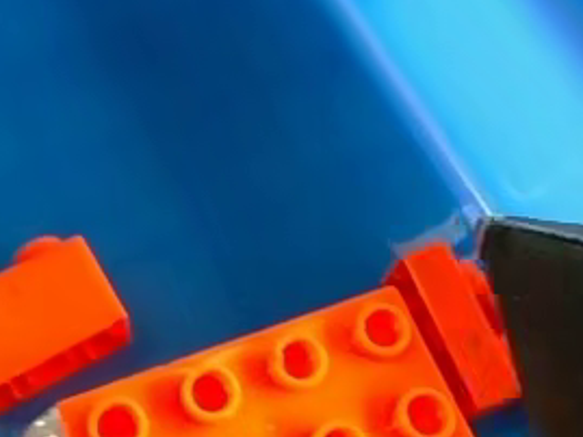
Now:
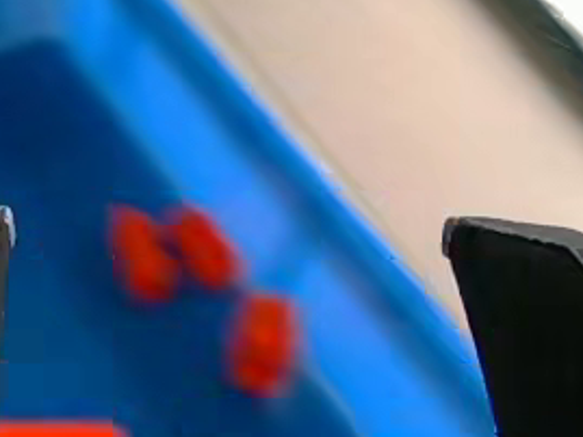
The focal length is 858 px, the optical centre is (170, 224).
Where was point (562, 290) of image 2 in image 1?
on the gripper
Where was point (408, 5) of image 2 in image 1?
out of view
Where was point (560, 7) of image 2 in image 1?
out of view
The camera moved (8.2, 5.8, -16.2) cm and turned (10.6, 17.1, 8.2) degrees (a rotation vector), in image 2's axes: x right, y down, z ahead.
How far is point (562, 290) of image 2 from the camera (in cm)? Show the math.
Match in image 1: it moves with the camera, so can't triangulate
Estimated depth ≈ 7.9 cm
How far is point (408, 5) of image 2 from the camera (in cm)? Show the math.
Match in image 1: out of view, so can't triangulate
Estimated depth ≈ 45.2 cm
